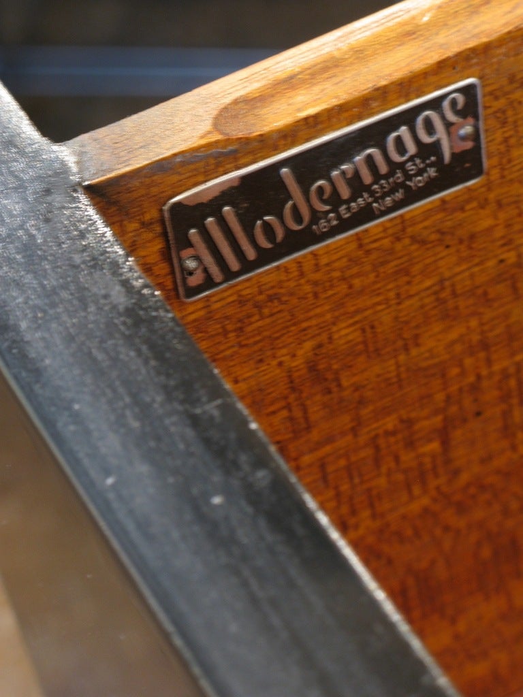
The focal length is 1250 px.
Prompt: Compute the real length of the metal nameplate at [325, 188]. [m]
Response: 0.047 metres

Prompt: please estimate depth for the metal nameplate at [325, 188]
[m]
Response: 0.176 metres

